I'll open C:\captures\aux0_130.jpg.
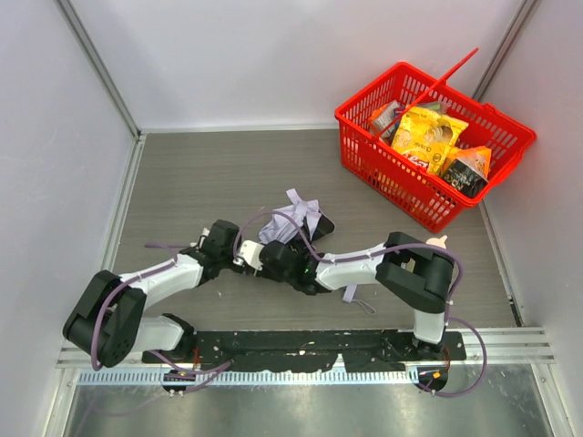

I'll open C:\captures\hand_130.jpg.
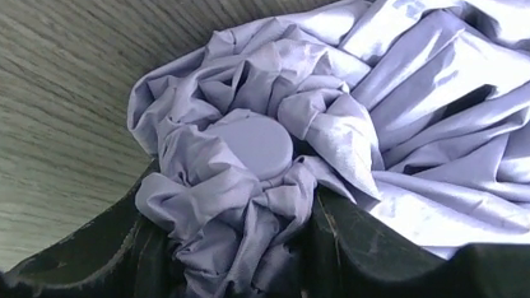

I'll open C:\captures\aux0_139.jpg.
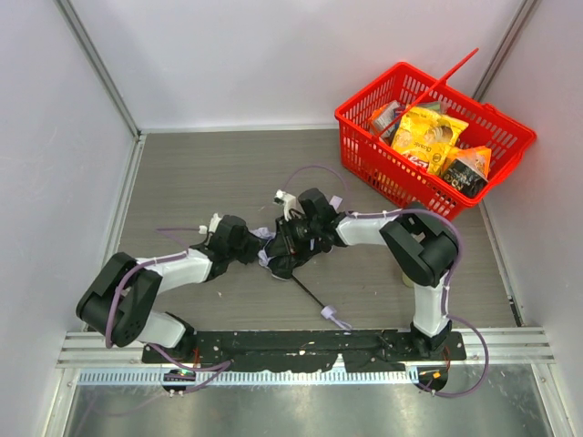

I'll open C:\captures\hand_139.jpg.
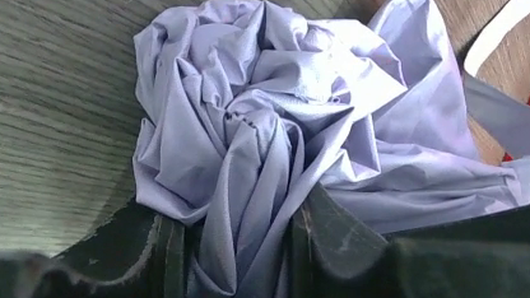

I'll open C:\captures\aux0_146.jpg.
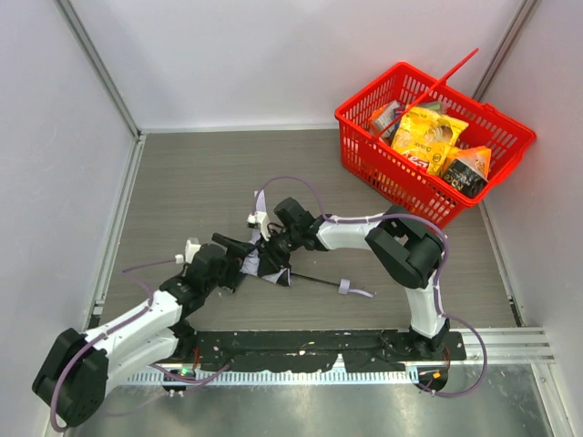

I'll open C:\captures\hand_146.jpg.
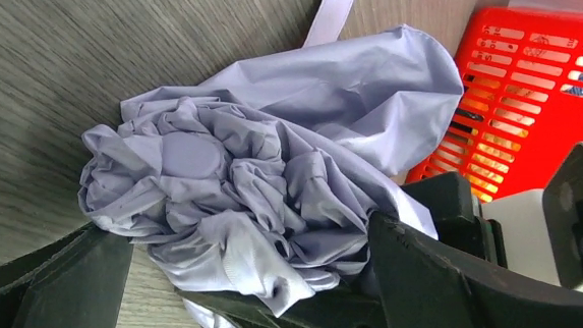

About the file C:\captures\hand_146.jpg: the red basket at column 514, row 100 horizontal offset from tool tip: right: 12 inches
